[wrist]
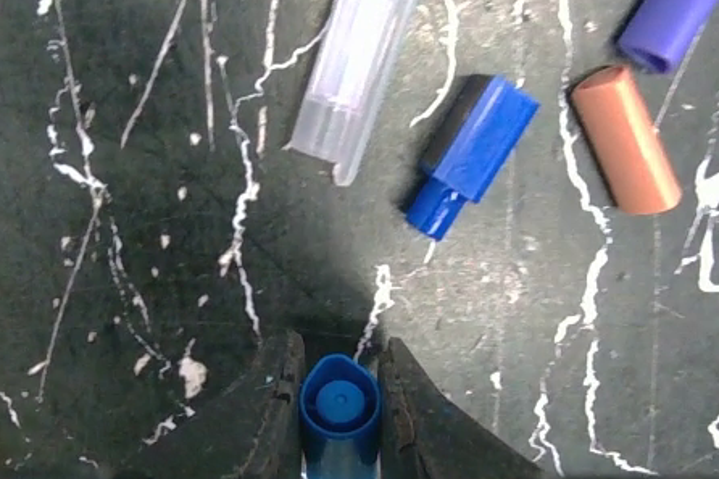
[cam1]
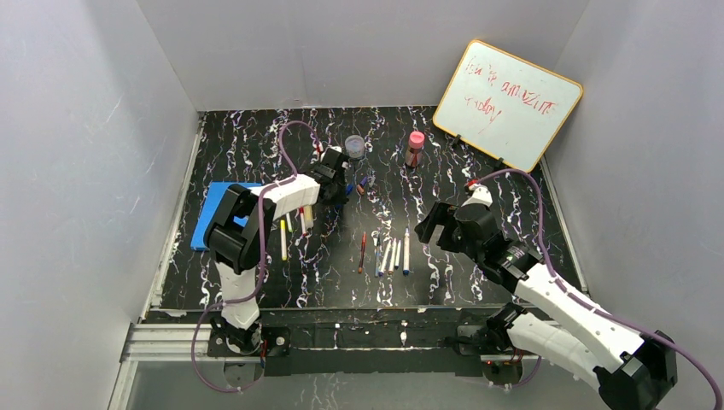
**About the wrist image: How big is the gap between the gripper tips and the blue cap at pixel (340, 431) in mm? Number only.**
31

